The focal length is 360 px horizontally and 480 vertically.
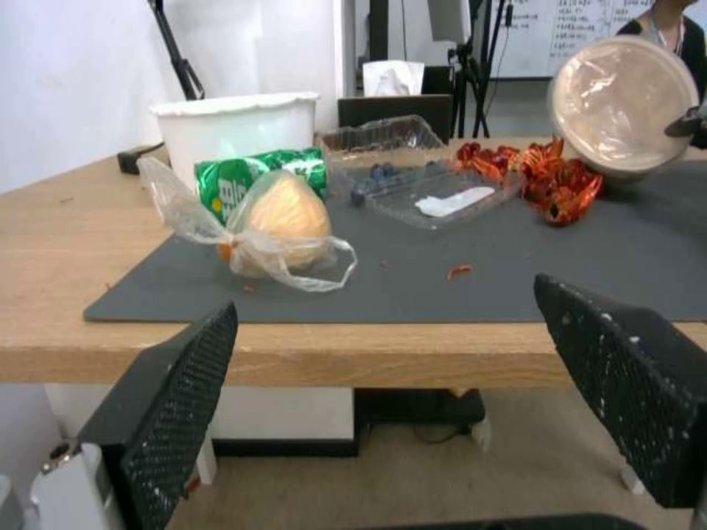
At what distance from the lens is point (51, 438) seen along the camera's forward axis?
42.30 inches

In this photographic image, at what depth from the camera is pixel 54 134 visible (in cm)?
89.3

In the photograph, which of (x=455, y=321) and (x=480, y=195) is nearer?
(x=455, y=321)

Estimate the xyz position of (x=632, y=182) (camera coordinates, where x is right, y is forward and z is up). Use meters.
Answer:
(0.377, 0.480, 0.087)

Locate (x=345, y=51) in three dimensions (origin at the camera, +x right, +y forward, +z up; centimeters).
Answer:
(-1.9, 80.0, 36.6)

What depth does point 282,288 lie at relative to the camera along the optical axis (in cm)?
29.3

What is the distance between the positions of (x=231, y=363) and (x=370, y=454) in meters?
1.02

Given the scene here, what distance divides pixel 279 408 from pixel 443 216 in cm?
88.7

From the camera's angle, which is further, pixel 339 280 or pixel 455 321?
pixel 339 280

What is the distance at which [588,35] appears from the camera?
2.26m

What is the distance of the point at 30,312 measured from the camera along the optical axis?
0.926 feet

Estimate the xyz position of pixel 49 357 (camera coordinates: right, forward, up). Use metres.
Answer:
(-0.212, 0.246, -0.046)

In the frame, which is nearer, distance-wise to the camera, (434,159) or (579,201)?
(579,201)

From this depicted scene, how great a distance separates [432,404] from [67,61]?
1274mm

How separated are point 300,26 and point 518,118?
7.580 ft

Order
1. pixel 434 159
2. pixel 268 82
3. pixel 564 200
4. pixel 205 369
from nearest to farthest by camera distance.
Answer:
pixel 205 369
pixel 564 200
pixel 434 159
pixel 268 82

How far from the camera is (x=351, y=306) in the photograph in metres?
0.27

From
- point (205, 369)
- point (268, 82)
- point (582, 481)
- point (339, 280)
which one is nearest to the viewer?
point (205, 369)

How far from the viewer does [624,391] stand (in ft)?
0.26

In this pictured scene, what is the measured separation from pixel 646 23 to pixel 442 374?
6.843ft

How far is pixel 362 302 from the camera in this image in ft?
0.89

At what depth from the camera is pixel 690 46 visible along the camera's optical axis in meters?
1.62

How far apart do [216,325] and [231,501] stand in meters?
1.13
